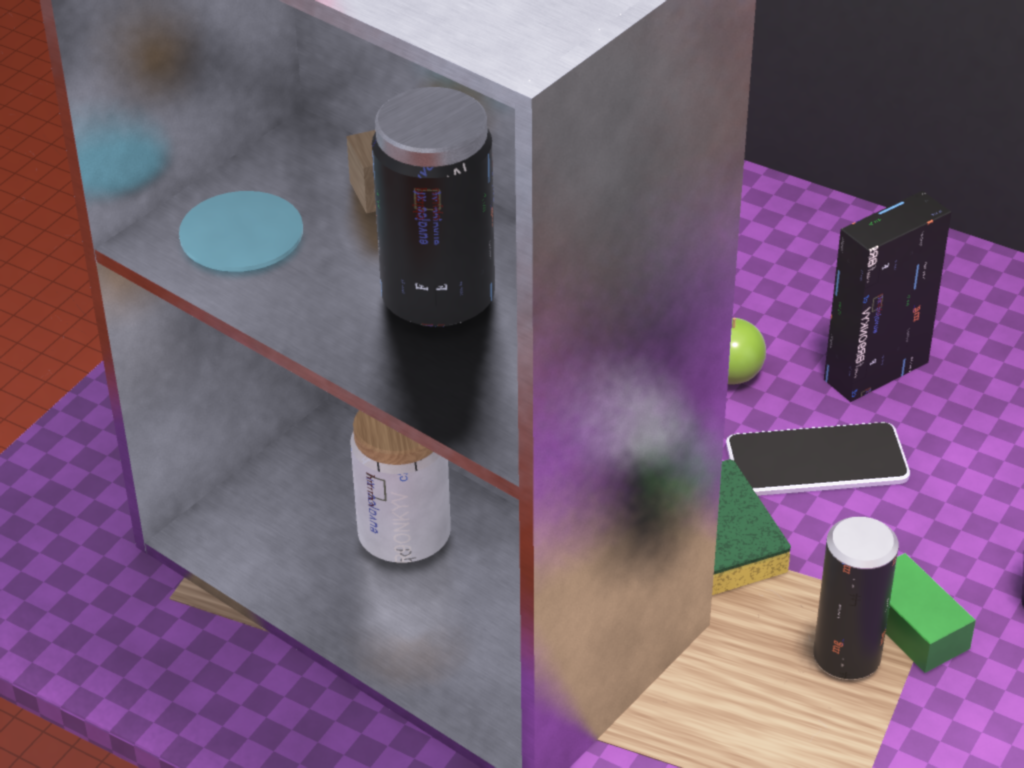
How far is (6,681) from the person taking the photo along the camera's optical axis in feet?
5.756

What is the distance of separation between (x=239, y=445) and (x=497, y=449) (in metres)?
0.471

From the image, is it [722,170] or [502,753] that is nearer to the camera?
[722,170]

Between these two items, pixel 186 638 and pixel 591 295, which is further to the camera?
pixel 186 638

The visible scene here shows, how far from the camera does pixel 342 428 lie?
6.373ft

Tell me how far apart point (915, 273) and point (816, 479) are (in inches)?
7.79

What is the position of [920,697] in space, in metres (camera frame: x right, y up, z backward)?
(0.315, -0.241, -1.731)

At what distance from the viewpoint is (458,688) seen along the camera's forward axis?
1.725 m

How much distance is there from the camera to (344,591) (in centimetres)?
180.1

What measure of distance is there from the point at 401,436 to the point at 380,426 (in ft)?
0.067

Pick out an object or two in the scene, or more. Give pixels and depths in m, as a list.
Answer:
- can (855,597): 1.676 m
- coaster (241,231): 1.644 m

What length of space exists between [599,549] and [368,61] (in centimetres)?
41.1

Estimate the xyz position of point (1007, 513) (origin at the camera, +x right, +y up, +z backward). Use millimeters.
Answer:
(414, -108, -1877)

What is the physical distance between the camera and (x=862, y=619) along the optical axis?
5.549ft

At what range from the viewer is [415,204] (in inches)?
58.71

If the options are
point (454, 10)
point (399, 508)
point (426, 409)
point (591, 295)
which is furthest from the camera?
point (399, 508)

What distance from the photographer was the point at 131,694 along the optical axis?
1.741m

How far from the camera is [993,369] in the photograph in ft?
6.598
